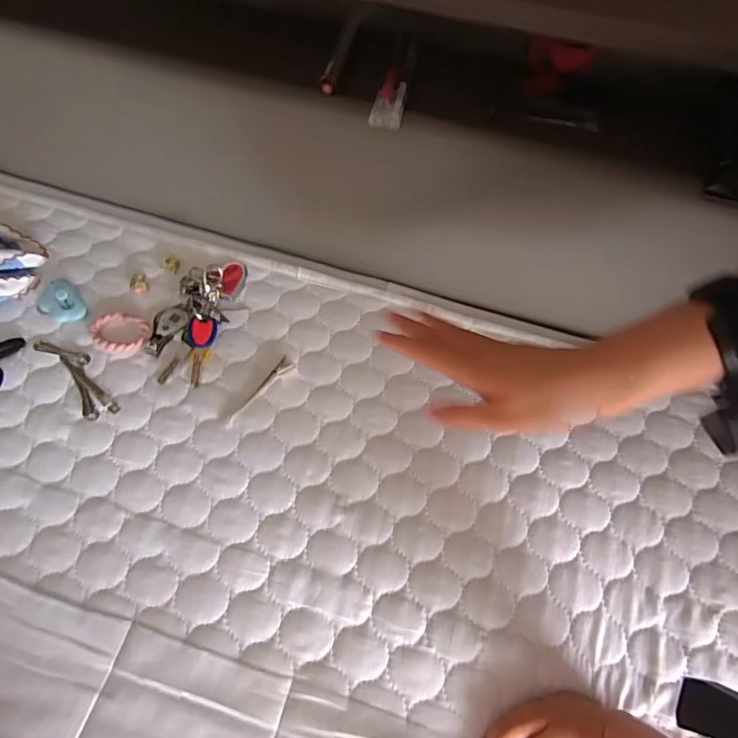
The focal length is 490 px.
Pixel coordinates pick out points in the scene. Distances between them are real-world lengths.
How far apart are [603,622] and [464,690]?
0.12m

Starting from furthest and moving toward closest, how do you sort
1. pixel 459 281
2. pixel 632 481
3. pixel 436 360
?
1. pixel 459 281
2. pixel 632 481
3. pixel 436 360

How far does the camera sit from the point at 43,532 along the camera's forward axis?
409 mm

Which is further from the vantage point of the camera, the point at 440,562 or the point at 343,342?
the point at 343,342

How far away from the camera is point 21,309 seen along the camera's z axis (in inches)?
19.79

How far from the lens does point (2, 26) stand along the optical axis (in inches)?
16.98

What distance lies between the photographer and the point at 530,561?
406mm

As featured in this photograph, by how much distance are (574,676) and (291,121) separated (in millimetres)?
492

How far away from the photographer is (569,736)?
1.114 feet

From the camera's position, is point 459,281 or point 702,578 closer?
point 702,578

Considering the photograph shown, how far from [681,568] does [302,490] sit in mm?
317

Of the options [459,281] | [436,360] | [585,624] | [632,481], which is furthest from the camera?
[459,281]

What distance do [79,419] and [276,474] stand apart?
19.2 centimetres

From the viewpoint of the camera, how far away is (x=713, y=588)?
393mm

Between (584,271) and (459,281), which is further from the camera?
(459,281)

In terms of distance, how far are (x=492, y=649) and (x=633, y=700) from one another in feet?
0.35

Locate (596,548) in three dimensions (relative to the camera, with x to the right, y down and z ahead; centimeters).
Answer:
(18.7, 14.8, 40.7)

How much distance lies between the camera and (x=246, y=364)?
18.95 inches

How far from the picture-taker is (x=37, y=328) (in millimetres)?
490

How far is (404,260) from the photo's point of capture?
0.49 metres

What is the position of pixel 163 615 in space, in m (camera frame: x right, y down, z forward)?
(-0.159, 0.191, 0.382)

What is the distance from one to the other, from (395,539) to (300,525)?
0.08 meters

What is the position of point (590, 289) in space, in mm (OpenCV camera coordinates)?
(203, -72, 451)
